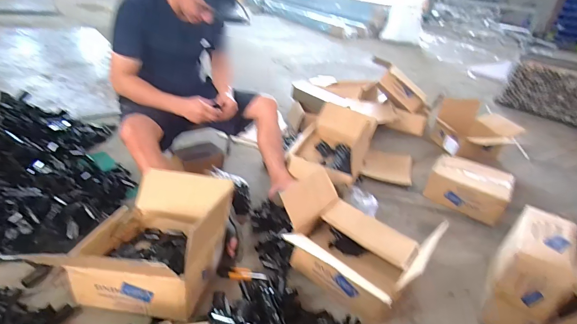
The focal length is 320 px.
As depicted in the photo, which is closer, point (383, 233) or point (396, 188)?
point (383, 233)

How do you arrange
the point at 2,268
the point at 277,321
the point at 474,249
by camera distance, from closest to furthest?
1. the point at 277,321
2. the point at 2,268
3. the point at 474,249

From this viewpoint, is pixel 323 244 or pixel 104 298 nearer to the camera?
pixel 104 298

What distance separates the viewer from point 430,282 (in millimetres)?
1086

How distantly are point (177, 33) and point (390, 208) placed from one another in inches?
49.44

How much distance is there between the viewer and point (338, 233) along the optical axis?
1112 mm

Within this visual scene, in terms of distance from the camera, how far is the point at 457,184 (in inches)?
59.56

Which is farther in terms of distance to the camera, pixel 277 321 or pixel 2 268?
pixel 2 268

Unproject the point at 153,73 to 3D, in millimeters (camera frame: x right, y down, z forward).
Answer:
(-617, -407, 1503)

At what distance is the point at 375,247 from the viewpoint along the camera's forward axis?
1.058 metres

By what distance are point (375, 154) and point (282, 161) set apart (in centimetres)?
74.2

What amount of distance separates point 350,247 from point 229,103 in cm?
76.0

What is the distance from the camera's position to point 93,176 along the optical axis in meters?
1.230

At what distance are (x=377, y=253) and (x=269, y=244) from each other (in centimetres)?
36.5

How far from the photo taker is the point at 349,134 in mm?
1634

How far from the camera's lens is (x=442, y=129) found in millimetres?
2226

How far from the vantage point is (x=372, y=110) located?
2.177m

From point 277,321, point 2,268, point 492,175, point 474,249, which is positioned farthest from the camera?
point 492,175

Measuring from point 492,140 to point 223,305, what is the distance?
197.0 centimetres

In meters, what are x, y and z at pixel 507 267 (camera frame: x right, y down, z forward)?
(0.618, 0.300, 0.907)

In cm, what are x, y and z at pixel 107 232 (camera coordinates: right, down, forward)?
(-52.6, 20.6, 94.9)

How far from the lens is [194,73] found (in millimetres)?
1605

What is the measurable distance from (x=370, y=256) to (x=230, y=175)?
759 mm
